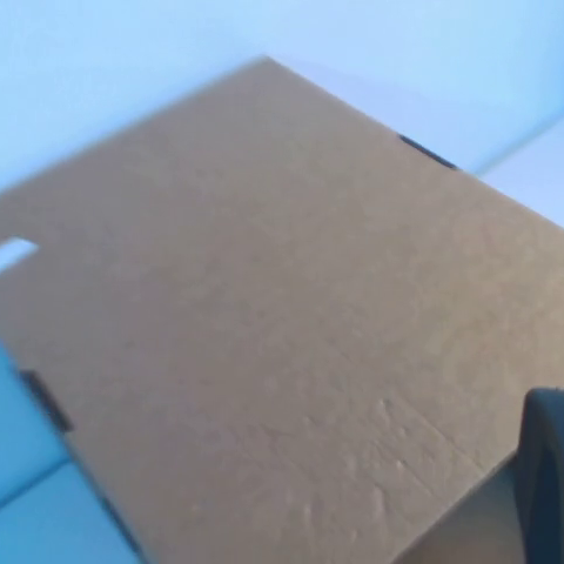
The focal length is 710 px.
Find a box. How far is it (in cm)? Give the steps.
Pixel: (289, 326)
Edge pixels: (79, 457), (471, 177)
Apparent span = √((471 - 79)² + (457 - 177)²) = 482 px
Actual span ≈ 24.3 cm
Depth = focal length × actual span / apparent span = 710 × 24.3 / 482 = 35.8 cm
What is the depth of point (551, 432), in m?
0.098
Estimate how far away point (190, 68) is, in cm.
44.2
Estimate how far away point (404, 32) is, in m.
0.530
